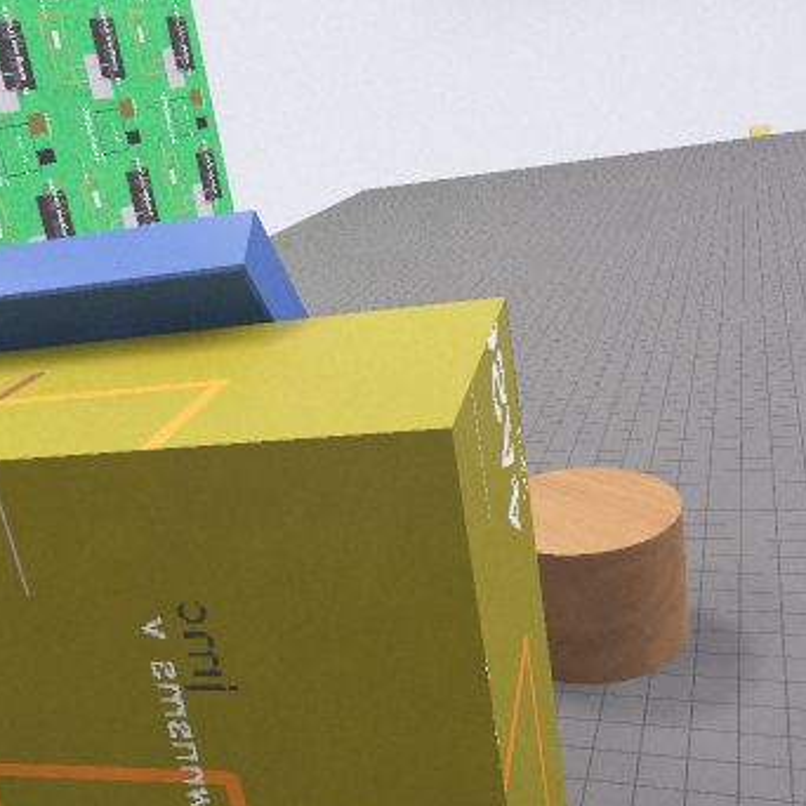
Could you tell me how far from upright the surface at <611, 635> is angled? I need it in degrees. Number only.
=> 0
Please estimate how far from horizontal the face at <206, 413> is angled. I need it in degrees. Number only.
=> 0
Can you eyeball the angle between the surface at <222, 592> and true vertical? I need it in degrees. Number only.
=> 0
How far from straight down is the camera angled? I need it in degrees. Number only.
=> 71
